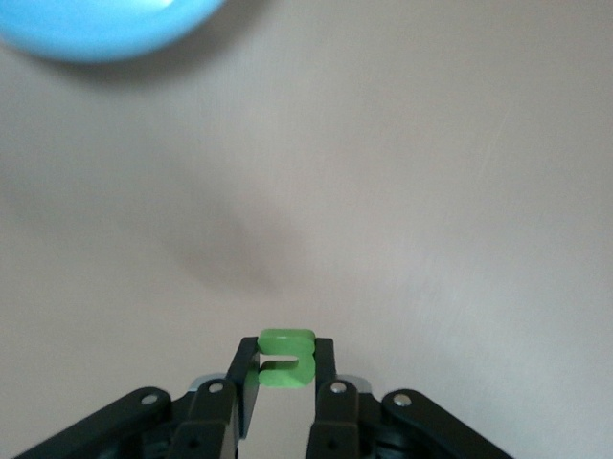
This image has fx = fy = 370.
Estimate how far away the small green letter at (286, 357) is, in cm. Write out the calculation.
Physical span ≈ 2.4 cm
Edges: (286, 329), (286, 387)
Span in the image = 387 - 329 = 58 px
Distance from the camera = focal length × physical span / span in the image = 370 × 2.4 / 58 = 15.3 cm
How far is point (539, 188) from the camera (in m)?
0.224
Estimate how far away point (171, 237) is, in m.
0.220
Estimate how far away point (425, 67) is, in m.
0.213
